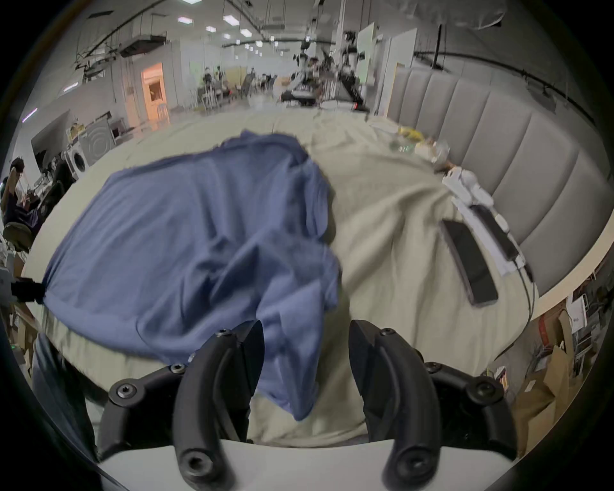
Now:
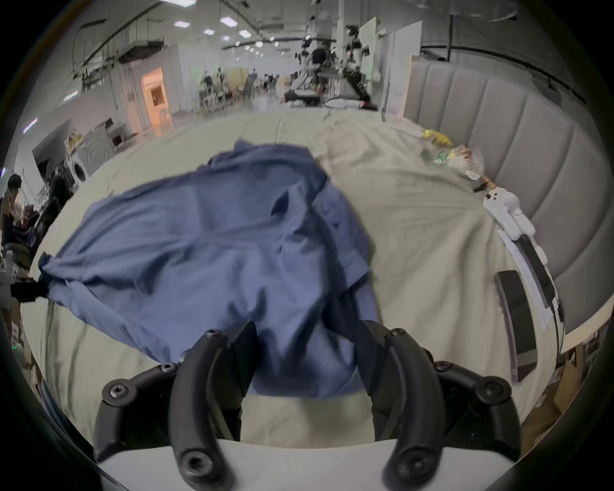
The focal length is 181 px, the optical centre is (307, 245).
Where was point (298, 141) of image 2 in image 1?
[290, 131]
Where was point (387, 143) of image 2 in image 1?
[362, 136]
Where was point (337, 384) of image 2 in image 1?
[304, 250]
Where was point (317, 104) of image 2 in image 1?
[311, 105]
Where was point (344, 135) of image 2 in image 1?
[327, 130]
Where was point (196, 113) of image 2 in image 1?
[194, 109]
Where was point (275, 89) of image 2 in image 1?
[272, 89]
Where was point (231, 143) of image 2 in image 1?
[238, 131]
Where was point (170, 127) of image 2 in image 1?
[167, 122]
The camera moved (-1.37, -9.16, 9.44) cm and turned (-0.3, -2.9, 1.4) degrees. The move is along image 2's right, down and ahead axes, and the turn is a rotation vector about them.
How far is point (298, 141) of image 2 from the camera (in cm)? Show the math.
Match in image 1: (290, 131)
Lens distortion: too large to triangulate
Depth ≈ 38.1 cm
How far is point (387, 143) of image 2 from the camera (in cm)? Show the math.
Match in image 1: (362, 136)
Lens distortion: too large to triangulate
Depth ≈ 39.0 cm
